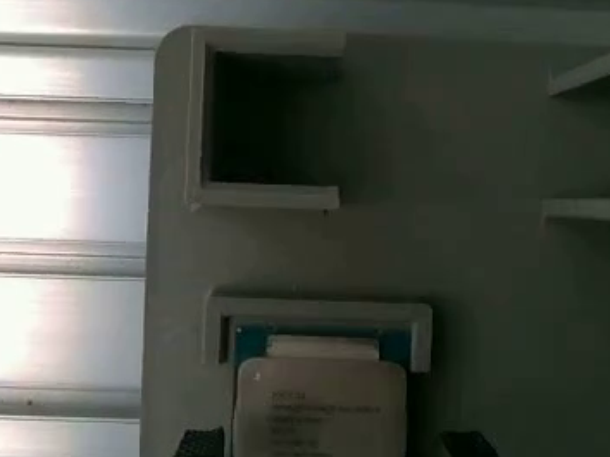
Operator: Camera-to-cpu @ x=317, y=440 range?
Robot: 6.8 inches
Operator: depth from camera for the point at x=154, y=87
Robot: 7.2 inches
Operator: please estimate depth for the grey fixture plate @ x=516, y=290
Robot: 7.4 inches
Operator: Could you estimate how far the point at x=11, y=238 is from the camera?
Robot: 7.4 inches
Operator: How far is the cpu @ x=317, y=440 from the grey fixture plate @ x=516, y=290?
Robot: 2.6 inches
